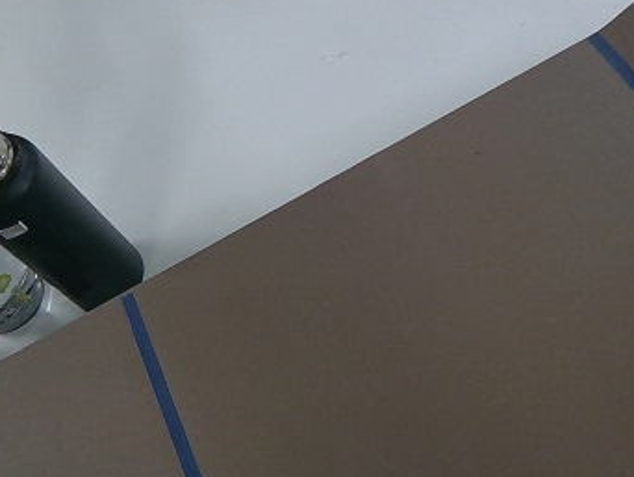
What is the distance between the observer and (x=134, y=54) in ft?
2.99

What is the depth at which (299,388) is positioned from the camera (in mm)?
574

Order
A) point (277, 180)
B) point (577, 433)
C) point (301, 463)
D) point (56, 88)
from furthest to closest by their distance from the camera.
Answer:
point (56, 88), point (277, 180), point (301, 463), point (577, 433)

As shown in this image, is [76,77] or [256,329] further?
[76,77]

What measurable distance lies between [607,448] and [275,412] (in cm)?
21.1

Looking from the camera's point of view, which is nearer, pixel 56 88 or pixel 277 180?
pixel 277 180

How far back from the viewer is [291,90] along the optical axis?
834 millimetres

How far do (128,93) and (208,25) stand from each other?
0.359 ft

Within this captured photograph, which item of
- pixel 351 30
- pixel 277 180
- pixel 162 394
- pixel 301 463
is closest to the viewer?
pixel 301 463

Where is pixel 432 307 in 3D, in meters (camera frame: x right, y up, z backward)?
(0.078, -0.046, -0.575)

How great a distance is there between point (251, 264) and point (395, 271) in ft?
0.36

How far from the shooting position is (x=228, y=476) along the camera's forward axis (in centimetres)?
55.9

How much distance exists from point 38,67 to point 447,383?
61.3 cm

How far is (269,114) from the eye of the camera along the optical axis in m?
0.83

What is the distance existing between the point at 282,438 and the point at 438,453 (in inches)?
4.04

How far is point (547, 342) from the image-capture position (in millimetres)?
541

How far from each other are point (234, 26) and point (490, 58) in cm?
27.1

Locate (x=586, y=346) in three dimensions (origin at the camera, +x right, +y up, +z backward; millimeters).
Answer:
(170, -68, -534)

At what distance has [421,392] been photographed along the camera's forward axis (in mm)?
549

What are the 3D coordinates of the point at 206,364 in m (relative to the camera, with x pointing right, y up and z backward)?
(-0.076, -0.088, -0.602)

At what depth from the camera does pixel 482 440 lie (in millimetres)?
524

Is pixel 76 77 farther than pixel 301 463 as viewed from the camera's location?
Yes

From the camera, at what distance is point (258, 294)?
617 millimetres
